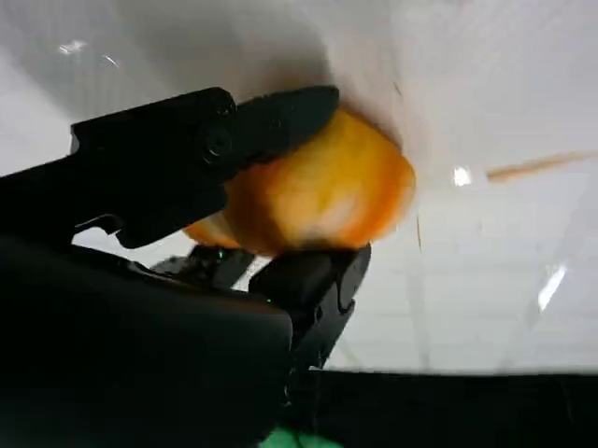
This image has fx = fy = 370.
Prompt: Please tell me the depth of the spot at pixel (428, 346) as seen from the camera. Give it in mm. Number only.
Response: 380

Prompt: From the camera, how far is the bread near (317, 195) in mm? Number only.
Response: 115

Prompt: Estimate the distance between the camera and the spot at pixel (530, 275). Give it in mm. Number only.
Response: 234

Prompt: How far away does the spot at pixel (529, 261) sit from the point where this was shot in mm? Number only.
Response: 219

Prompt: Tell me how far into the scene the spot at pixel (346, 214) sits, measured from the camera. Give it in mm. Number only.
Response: 118

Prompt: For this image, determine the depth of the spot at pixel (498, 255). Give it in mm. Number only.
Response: 218

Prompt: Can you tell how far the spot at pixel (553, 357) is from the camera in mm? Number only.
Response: 354

